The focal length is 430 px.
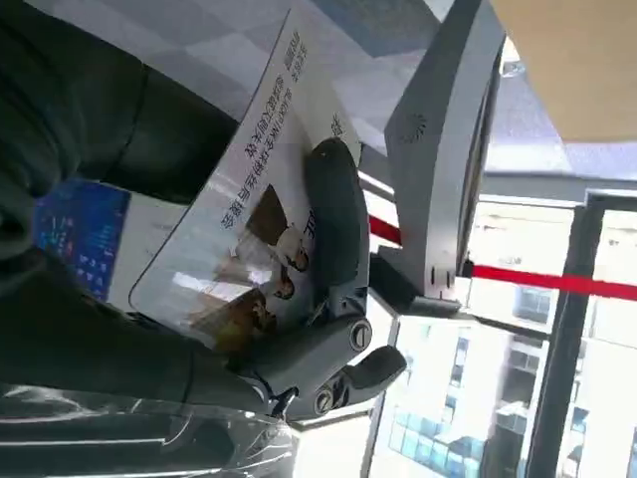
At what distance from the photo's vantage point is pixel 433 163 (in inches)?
46.27

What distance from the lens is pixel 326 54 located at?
83.11 inches

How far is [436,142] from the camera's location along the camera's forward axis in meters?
1.177

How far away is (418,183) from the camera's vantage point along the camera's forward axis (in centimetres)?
119.7

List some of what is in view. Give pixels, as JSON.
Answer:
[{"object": "glossy printed rectangular card", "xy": [253, 215]}]

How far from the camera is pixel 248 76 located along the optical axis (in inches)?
101.89

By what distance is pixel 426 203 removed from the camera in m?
1.176

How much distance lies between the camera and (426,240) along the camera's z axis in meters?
1.165

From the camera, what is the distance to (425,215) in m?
1.172
